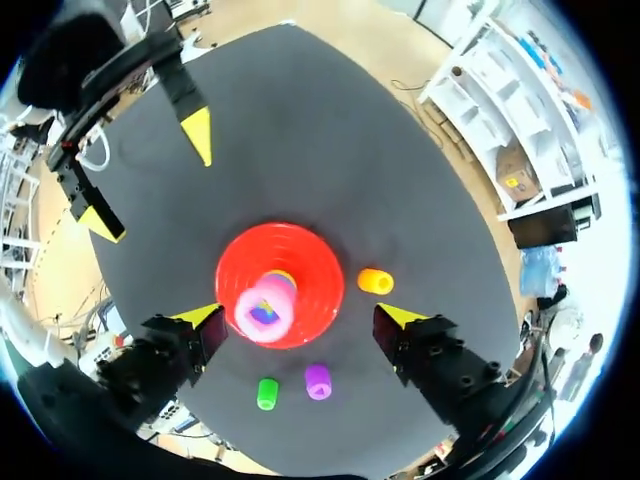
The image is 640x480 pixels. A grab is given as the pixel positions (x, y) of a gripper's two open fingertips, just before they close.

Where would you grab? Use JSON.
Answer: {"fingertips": [[367, 299], [378, 262]]}

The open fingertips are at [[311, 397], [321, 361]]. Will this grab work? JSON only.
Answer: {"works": true}

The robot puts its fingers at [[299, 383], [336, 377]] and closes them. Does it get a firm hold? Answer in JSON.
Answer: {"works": true}

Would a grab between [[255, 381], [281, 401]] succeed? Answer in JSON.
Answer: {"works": true}

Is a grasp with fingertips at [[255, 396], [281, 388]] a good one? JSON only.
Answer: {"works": true}

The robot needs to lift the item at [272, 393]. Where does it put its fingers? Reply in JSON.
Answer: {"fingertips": [[251, 388], [284, 395]]}

